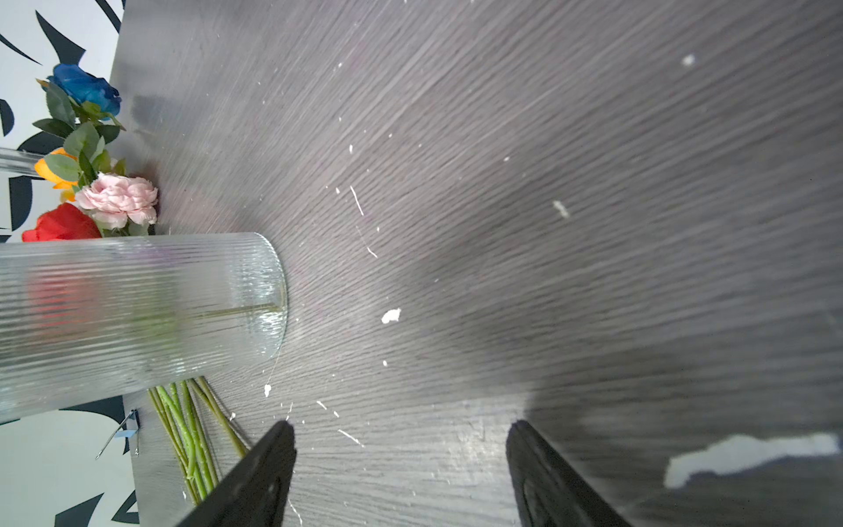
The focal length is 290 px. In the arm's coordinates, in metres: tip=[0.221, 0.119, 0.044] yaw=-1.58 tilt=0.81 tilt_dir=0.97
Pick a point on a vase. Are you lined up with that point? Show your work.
Vase: at (115, 315)
Where the gripper would land if it went straight down: (455, 396)
Offset right in the picture ≈ -0.130 m
Offset up in the picture ≈ 0.028 m
Picture right, in the arm's axes = (cos(yaw), sin(yaw)) = (cos(-1.58), sin(-1.58)) = (-0.009, -1.000)
Picture up, in the arm's axes = (-sin(yaw), cos(yaw)) = (1.000, -0.009)
Move = offset right × picture right + offset up × picture up = -0.130 × (-0.009, -1.000) + 0.028 × (1.000, -0.009) = (0.029, 0.130) m
Target = tip + move = (0.221, 0.119) + (0.029, 0.130) = (0.250, 0.249) m
Distance to move = √(0.029² + 0.130²) = 0.133 m
Lined up (within 0.02 m)? 0.133 ≥ 0.02, so no
